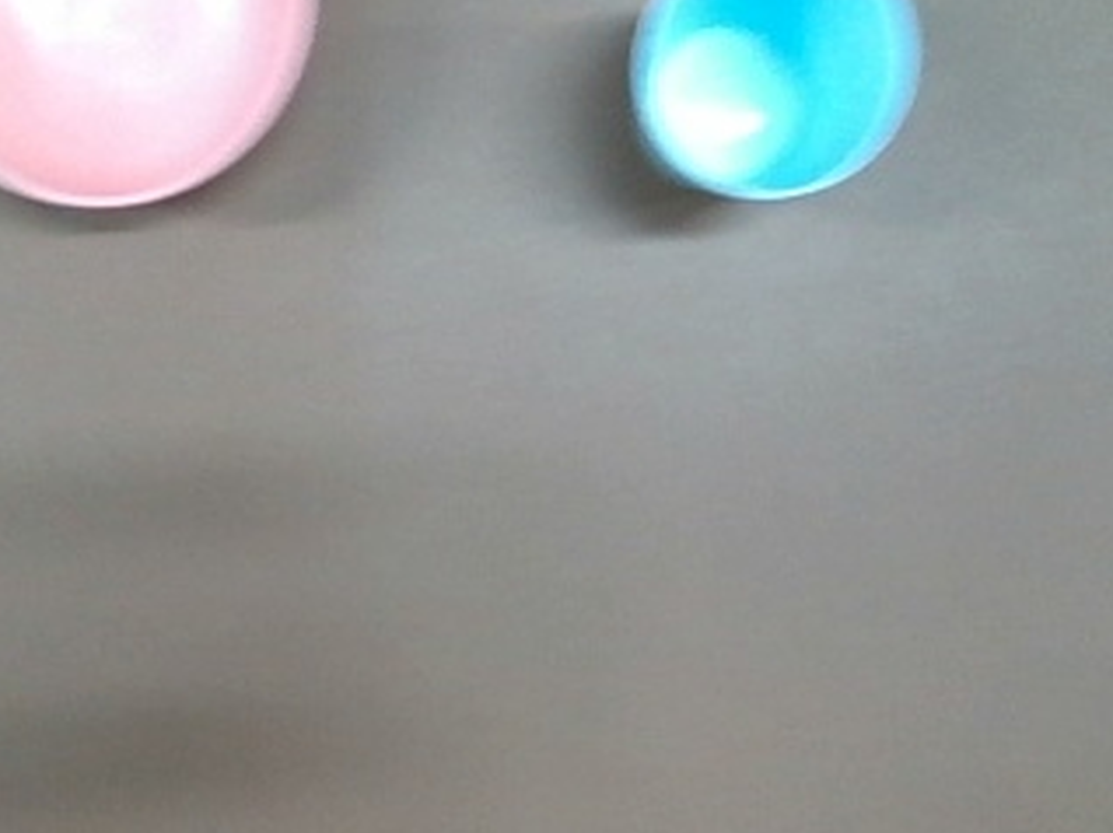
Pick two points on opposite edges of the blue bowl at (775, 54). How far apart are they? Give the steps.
Actual size ≈ 8.4 cm
Edge pixels: (631, 61), (918, 61)
Size in the image = 918 - 631 = 287 px
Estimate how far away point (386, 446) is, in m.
0.495
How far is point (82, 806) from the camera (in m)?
0.523
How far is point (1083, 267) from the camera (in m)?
0.477
